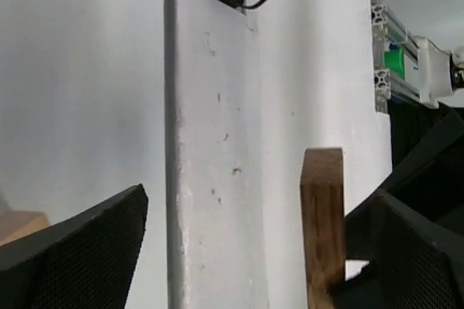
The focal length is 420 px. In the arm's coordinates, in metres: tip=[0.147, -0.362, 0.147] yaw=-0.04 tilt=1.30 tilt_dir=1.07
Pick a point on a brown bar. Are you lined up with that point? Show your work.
Brown bar: at (323, 164)
Going straight down, the gripper lands at: (39, 197)
Offset right in the picture ~ 0.017 m
Offset up in the picture ~ 0.012 m
Picture right, in the arm's axes = (cos(yaw), sin(yaw)) = (cos(-0.04), sin(-0.04)) = (0.999, -0.040)
Picture up, in the arm's axes = (-sin(yaw), cos(yaw)) = (0.040, 0.999)
Move = offset right * picture right + offset up * picture up = 0.017 * (0.999, -0.040) + 0.012 * (0.040, 0.999) = (0.017, 0.011) m
New position = tip + move = (0.147, -0.362) + (0.017, 0.011) = (0.164, -0.351) m
Distance to move = sqrt(0.017**2 + 0.011**2) = 0.02025 m
Lined up (within 0.02 m)? 0.02025 >= 0.02, so no
